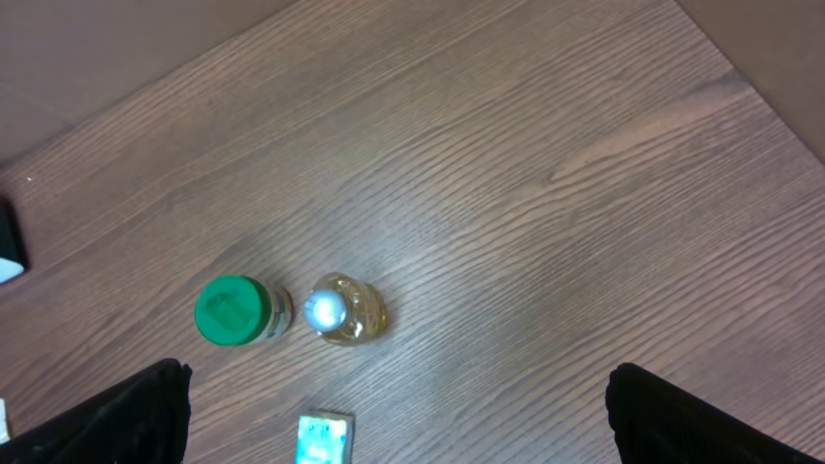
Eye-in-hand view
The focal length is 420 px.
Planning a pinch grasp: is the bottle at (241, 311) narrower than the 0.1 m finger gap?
yes
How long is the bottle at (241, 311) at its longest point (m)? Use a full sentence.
Measured end to end, the bottle at (241, 311) is approximately 0.097 m.
